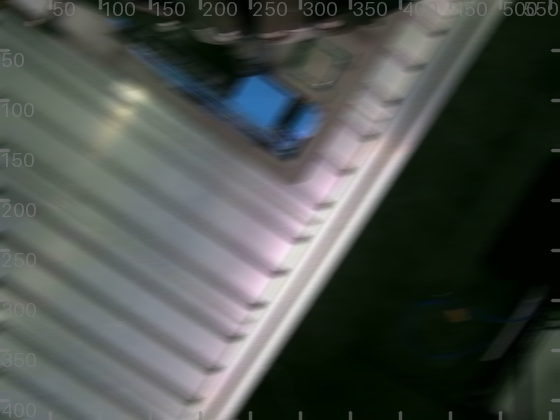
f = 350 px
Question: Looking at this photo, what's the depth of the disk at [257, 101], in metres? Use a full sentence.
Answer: The photo places the disk at [257, 101] at a depth of 0.177 m.

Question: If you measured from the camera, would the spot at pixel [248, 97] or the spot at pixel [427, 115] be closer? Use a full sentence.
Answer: Weighing the spot at pixel [248, 97] against the spot at pixel [427, 115] for camera distance, the nearer is the spot at pixel [248, 97].

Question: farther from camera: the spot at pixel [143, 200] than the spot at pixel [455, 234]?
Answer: No

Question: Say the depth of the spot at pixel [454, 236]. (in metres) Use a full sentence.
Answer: The spot at pixel [454, 236] sits 1.138 m from the camera.

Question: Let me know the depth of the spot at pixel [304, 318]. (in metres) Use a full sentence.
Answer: The distance between the camera and the spot at pixel [304, 318] comes out to 1.150 m.

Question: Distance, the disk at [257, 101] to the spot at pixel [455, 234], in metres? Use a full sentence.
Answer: From the disk at [257, 101] to the spot at pixel [455, 234] it is 1.137 m.

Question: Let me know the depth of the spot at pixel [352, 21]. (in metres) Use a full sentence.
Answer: The spot at pixel [352, 21] lies at roughly 0.101 m from the camera.

